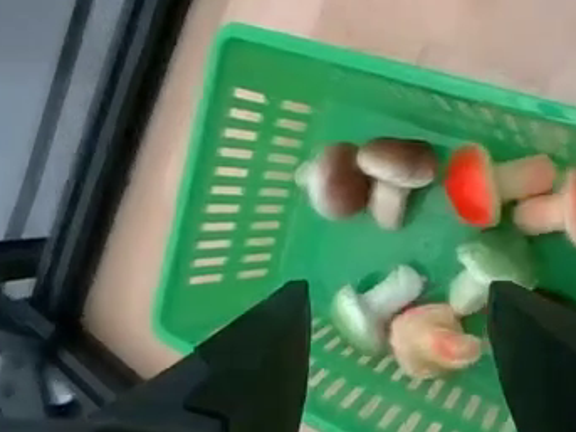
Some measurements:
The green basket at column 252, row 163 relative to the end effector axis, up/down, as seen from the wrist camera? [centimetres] Just 0.5 cm up.
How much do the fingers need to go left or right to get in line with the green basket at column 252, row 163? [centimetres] Roughly 4.9 cm left for the green basket at column 252, row 163.
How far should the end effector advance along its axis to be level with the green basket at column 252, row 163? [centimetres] 10.3 cm forward.
